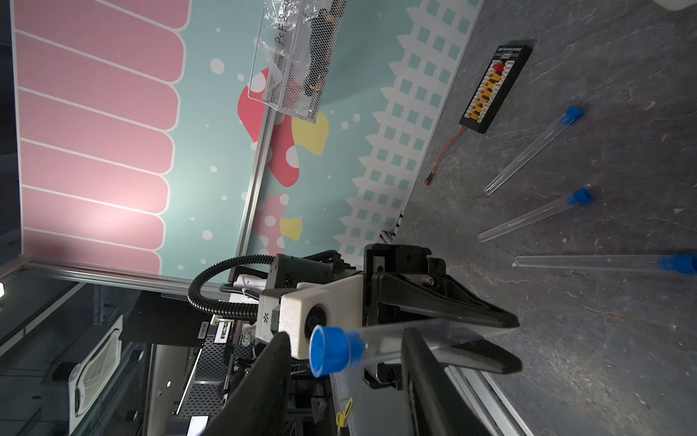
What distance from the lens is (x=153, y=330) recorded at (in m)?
0.75

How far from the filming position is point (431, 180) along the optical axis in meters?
0.61

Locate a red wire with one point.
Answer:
[445,150]

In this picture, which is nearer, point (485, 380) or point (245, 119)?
point (485, 380)

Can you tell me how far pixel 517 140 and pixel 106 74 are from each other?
84.4 centimetres

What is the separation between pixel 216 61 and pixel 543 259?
72.8 centimetres

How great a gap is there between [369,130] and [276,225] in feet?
1.21

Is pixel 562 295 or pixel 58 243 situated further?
pixel 58 243

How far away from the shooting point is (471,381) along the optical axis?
394 millimetres

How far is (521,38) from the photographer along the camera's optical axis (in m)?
0.45

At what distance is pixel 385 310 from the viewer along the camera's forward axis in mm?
177

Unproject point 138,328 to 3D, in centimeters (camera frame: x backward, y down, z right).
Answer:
(-73.5, 32.9, -61.6)

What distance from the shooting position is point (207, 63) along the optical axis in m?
0.57

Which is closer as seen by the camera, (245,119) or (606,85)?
(606,85)

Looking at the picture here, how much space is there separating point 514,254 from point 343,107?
50.1 centimetres

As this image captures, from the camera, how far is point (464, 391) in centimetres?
40.1

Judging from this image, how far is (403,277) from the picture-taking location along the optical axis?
0.577 feet

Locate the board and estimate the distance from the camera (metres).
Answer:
(494, 87), 0.459 metres

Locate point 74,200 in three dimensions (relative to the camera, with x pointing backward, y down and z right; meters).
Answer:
(-0.605, -0.025, -0.666)
